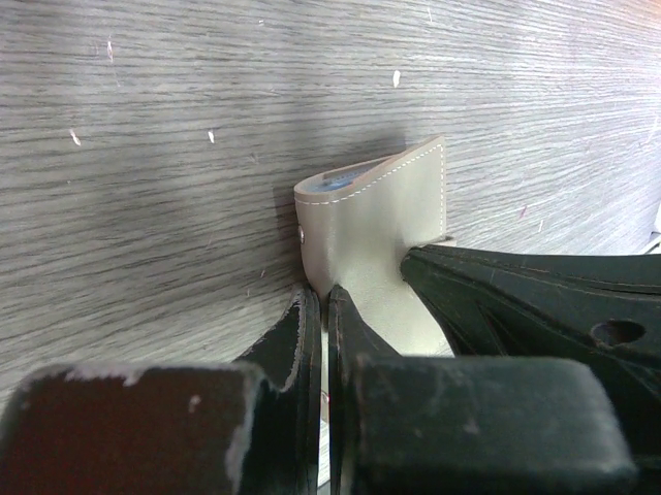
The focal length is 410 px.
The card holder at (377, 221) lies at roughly 14 centimeters from the camera.
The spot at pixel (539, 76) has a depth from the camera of 23 centimeters.
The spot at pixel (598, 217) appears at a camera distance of 37 centimeters.
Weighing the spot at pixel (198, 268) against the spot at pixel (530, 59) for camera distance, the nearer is the spot at pixel (198, 268).
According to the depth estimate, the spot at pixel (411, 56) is 16 centimeters from the camera.
